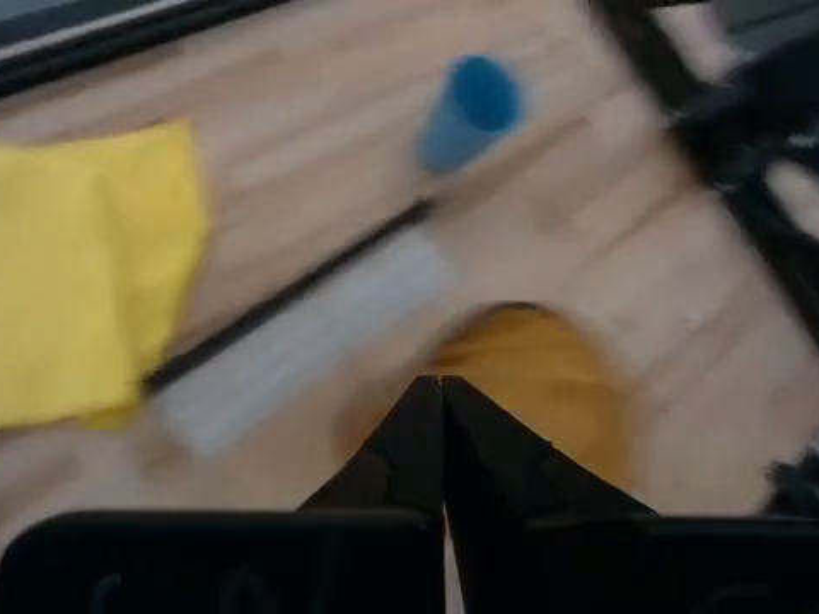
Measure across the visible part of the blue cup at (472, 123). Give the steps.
Actual span ≈ 10.4 cm
Edges: (452, 171), (499, 64)
Apparent span = sqrt((499 - 452)^2 + (171 - 64)^2) = 117 px
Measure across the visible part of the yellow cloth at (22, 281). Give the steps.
Actual span ≈ 21.0 cm
Edges: (17, 147), (29, 423)
Apparent span = sqrt((29 - 17)^2 + (423 - 147)^2) = 276 px
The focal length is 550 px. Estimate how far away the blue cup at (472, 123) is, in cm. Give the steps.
Distance = focal length * actual span / apparent span = 550 * 10.4 / 117 = 48.9 cm
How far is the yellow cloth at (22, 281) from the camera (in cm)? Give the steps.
Distance = focal length * actual span / apparent span = 550 * 21.0 / 276 = 41.8 cm
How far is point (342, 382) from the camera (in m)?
0.334
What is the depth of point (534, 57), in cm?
64.1
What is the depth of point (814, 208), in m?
0.743
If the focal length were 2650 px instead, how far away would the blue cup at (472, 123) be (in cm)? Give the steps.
Distance = focal length * actual span / apparent span = 2650 * 10.4 / 117 = 235.6 cm
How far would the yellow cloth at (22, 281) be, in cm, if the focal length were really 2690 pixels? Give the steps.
Distance = focal length * actual span / apparent span = 2690 * 21.0 / 276 = 204.7 cm
